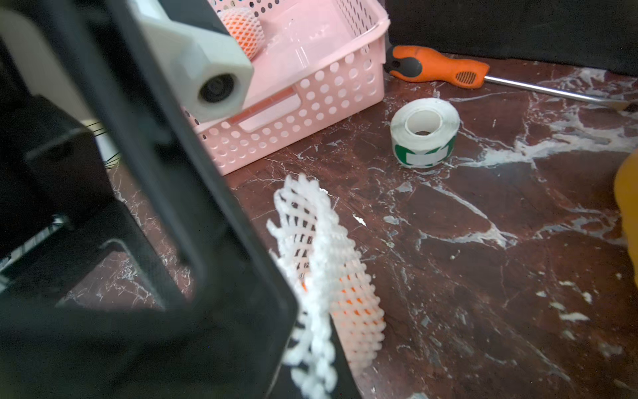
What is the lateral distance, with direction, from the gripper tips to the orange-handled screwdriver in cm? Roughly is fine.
right 10 centimeters
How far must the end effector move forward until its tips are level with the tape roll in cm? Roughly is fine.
roughly 14 centimeters
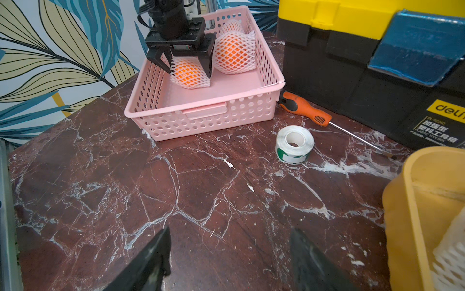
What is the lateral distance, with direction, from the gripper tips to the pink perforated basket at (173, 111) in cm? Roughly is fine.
left 9 centimeters
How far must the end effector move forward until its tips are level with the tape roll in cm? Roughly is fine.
roughly 18 centimeters
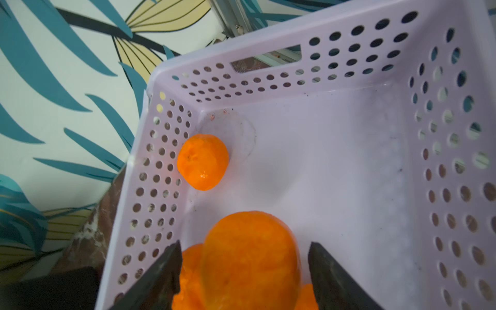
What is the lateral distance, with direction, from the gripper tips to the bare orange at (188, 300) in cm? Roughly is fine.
left 4 centimeters
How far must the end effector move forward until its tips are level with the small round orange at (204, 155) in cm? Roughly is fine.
roughly 10 centimeters
